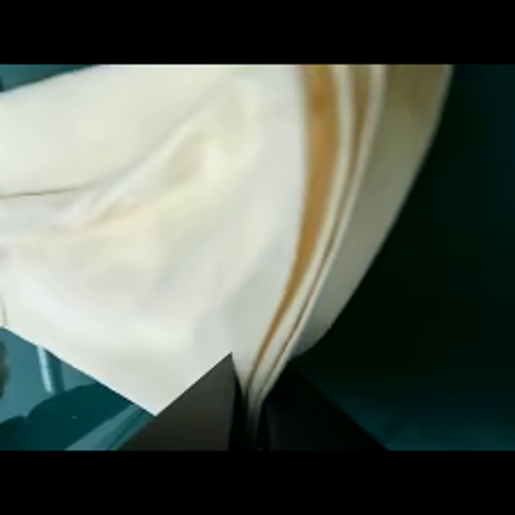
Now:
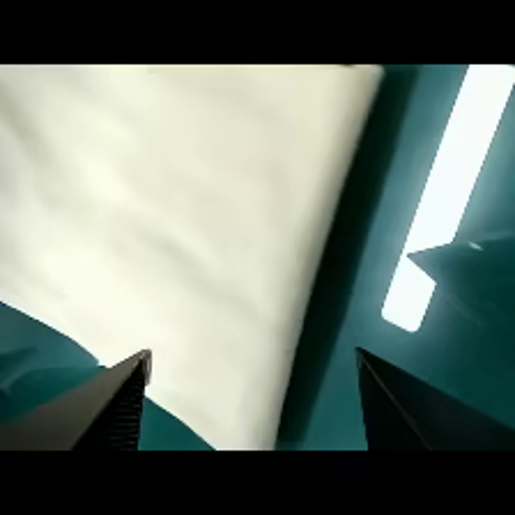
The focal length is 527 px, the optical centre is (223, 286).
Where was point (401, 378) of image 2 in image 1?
on the gripper
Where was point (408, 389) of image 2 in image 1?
on the gripper
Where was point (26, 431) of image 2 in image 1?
on the gripper
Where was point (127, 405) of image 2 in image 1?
on the gripper
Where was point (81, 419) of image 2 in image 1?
on the gripper
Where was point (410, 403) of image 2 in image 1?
on the gripper
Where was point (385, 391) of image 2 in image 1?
on the gripper
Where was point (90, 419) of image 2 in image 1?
on the gripper
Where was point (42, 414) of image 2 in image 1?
on the gripper
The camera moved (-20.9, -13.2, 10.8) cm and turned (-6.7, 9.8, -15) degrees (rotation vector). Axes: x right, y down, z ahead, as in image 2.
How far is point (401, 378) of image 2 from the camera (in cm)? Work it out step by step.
Match in image 1: it moves with the camera, so can't triangulate
Depth: about 14.7 cm
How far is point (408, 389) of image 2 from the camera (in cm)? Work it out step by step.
Match in image 1: it moves with the camera, so can't triangulate
Depth: about 14.0 cm
